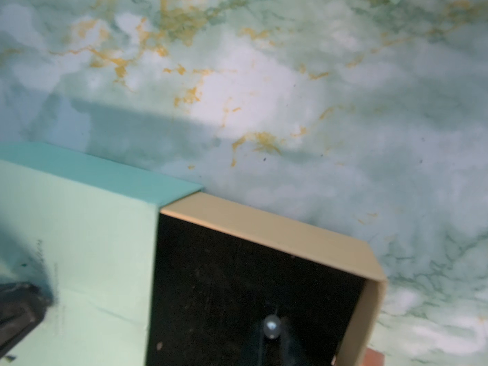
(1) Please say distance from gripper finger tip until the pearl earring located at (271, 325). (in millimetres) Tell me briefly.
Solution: roughly 10 millimeters
